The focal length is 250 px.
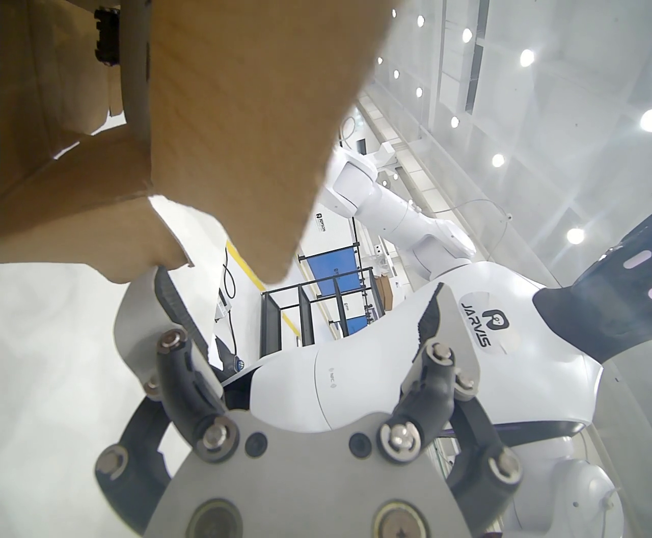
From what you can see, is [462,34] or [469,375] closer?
[469,375]

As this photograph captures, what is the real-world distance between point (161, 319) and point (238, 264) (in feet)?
6.597

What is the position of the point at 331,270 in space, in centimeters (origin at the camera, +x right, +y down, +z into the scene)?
(33.4, -3.7, 408.4)

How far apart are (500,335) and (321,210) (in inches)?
141.97

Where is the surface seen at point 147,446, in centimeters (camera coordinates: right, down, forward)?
(-5.0, 5.2, 7.0)

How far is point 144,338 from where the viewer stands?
0.260ft

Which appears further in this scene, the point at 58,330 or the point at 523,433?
the point at 523,433

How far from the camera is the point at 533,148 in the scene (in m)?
3.121

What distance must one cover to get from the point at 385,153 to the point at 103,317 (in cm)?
618.0

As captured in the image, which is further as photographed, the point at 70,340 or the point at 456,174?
the point at 456,174

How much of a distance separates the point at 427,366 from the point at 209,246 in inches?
21.12

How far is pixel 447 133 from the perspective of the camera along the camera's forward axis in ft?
14.617

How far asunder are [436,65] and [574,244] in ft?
11.929

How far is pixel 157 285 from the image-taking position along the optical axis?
0.094 metres

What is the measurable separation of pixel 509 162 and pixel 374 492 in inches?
193.20

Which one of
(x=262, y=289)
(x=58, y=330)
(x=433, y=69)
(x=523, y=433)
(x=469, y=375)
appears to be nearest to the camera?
(x=469, y=375)

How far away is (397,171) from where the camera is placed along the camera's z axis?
220.72 inches

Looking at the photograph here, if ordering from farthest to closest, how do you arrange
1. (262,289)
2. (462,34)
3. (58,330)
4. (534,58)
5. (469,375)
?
(462,34)
(534,58)
(262,289)
(58,330)
(469,375)

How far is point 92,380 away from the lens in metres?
0.229

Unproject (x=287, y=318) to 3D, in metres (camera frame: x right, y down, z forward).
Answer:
(-0.291, 0.530, 2.874)

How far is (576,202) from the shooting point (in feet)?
9.247

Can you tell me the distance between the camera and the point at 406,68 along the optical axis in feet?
15.426

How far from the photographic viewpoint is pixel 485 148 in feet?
12.602
